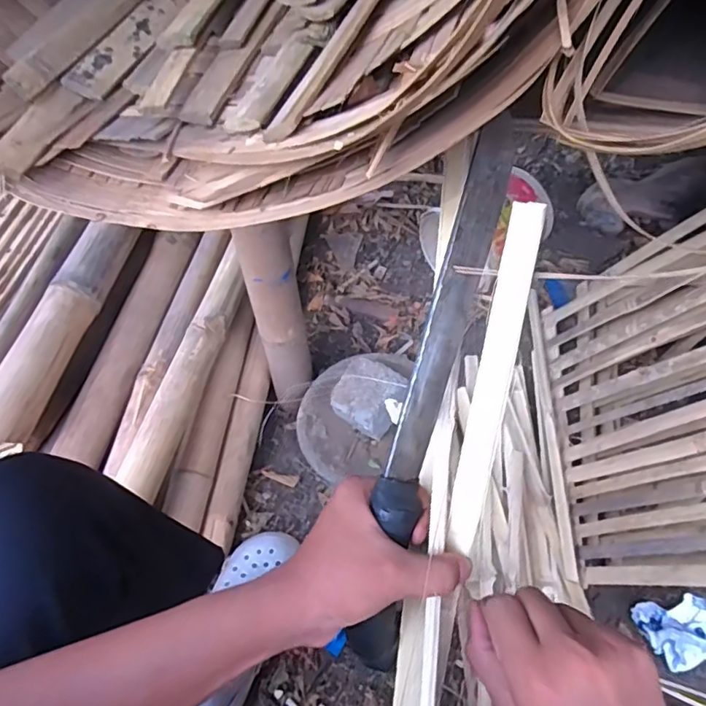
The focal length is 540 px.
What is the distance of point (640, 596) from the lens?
2.508 ft

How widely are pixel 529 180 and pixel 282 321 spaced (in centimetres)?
53.9

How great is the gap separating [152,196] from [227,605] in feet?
0.891

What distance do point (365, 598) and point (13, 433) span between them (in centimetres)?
61.1

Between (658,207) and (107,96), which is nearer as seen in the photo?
(107,96)

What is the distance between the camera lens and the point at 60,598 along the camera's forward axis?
1.277ft

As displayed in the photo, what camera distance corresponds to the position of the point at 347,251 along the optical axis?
117.5 centimetres

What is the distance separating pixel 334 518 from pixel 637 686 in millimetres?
184

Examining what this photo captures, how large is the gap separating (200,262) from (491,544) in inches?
27.43

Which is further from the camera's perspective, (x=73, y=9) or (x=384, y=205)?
(x=384, y=205)

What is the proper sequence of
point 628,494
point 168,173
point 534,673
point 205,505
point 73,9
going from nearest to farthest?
1. point 534,673
2. point 168,173
3. point 73,9
4. point 628,494
5. point 205,505

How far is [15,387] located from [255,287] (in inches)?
14.02

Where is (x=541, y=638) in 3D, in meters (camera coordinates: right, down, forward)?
(0.099, 0.150, 0.285)

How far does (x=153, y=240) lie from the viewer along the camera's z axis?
993 millimetres

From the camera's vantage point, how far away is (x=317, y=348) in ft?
3.445

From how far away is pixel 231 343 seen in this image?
950mm

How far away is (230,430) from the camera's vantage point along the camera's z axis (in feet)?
2.986

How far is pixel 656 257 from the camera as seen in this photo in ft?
2.795

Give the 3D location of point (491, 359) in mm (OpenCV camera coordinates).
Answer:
(86, 4, 335)

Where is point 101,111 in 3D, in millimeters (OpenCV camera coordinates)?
(-179, -172, 386)

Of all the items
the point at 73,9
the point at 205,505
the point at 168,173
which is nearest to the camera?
the point at 168,173

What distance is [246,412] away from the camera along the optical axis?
3.064 ft

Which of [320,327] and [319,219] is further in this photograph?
[319,219]
